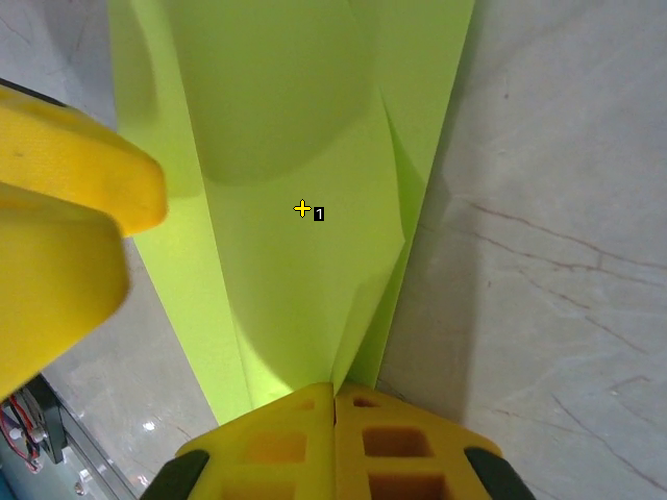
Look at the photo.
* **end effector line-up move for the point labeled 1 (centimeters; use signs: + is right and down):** (-0.7, -4.5)
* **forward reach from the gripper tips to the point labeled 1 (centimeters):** 0.8
